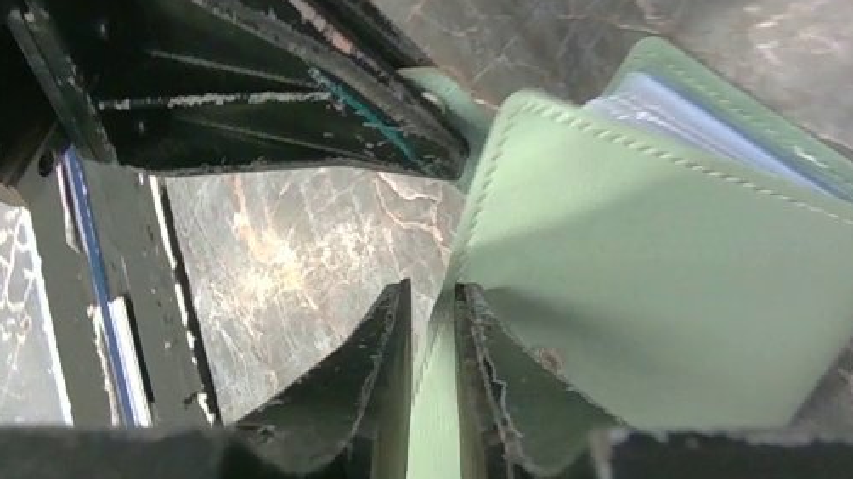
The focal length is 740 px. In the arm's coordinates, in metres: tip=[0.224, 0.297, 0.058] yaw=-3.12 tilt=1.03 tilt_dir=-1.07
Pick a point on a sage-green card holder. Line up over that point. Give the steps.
Sage-green card holder: pixel (680, 250)
Going straight down, the gripper lands at: (557, 274)
Error right in the picture ≈ 0.043 m
Error up in the picture ≈ 0.010 m
Picture right, in the arm's axes = (cos(yaw), sin(yaw)) = (cos(-3.12), sin(-3.12)) = (-1.000, -0.022)
Picture up, in the arm's axes = (-sin(yaw), cos(yaw)) = (0.022, -1.000)
Move = error right * picture right + error up * picture up = 0.043 * (-1.000, -0.022) + 0.010 * (0.022, -1.000) = (-0.043, -0.011) m
Goal = tip + move = (0.224, 0.297) + (-0.043, -0.011) = (0.181, 0.286) m
Distance to move = sqrt((-0.043)^2 + (-0.011)^2) = 0.044 m
Lined up before the move (within 0.02 m)? 0.044 >= 0.02, so no
